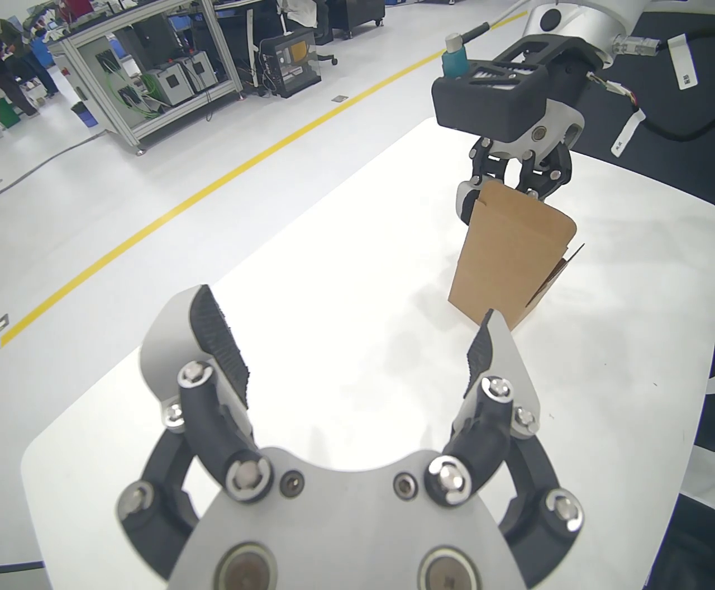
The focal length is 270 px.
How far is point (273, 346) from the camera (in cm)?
36.1
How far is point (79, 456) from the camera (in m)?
0.311
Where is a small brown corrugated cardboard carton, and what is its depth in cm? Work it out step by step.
Pixel: (517, 240)
Edges: (464, 241), (553, 282)
Size in pixels = √((553 - 464)² + (282 - 241)²) = 98 px
Real size ≈ 8.6 cm
Distance = focal length · real size / size in pixels = 270 · 8.6 / 98 = 23.7 cm
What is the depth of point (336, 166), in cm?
172.0
